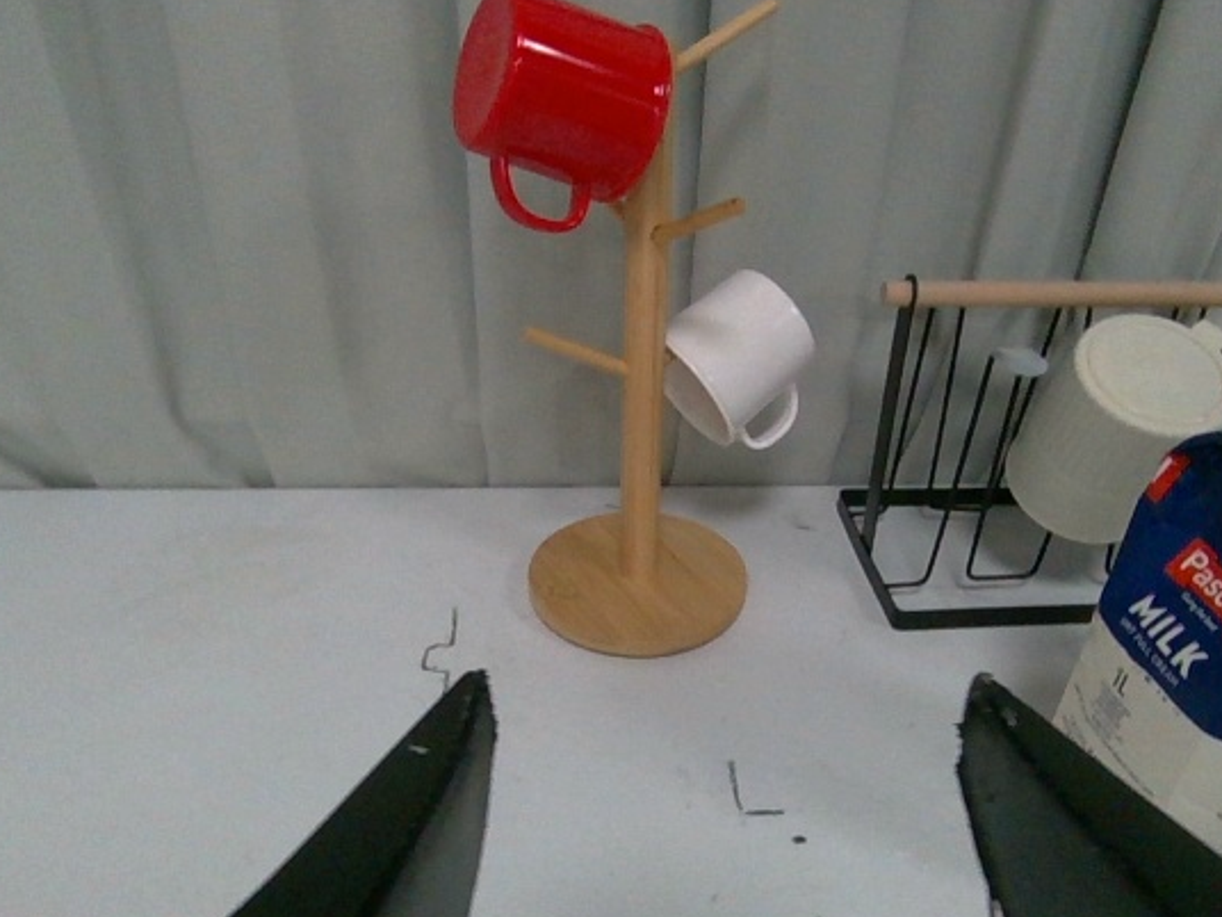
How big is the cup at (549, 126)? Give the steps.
Physical size ≈ 8.3 cm
Endpoints: (519, 222), (587, 11)
Size in pixels = sqrt((587 - 519)^2 + (222 - 11)^2) = 222 px
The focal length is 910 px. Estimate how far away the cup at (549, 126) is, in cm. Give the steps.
Distance from the camera = focal length * physical size / size in pixels = 910 * 8.3 / 222 = 34.0 cm
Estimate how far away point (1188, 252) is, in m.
0.521
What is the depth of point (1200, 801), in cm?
29.7
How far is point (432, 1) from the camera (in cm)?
44.2
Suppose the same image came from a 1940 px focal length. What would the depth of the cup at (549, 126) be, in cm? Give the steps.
Distance from the camera = focal length * physical size / size in pixels = 1940 * 8.3 / 222 = 72.5 cm
